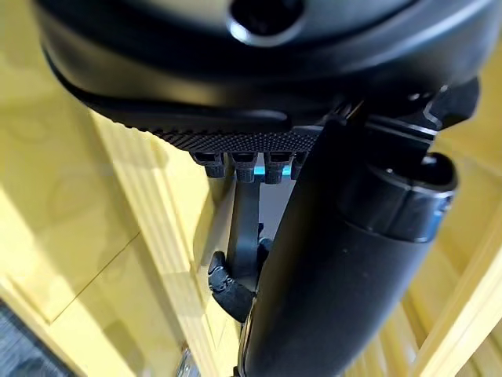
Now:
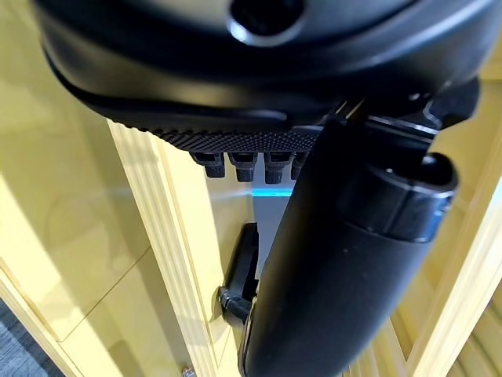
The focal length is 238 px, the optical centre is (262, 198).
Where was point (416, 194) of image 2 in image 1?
on the gripper
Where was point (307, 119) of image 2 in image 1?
on the gripper
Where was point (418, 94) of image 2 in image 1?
on the gripper
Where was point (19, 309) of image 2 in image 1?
[3, 289]
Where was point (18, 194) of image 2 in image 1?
out of view
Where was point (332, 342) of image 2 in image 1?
on the gripper
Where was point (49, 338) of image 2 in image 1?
[39, 319]
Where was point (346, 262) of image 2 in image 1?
on the gripper
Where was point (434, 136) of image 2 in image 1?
on the gripper
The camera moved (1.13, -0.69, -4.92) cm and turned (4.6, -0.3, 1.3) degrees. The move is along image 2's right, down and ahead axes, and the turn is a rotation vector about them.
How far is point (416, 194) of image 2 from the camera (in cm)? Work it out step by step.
In image 1: it moves with the camera, so can't triangulate
Depth ~ 5.3 cm
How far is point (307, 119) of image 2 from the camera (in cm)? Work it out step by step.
In image 1: it moves with the camera, so can't triangulate
Depth ~ 6.2 cm
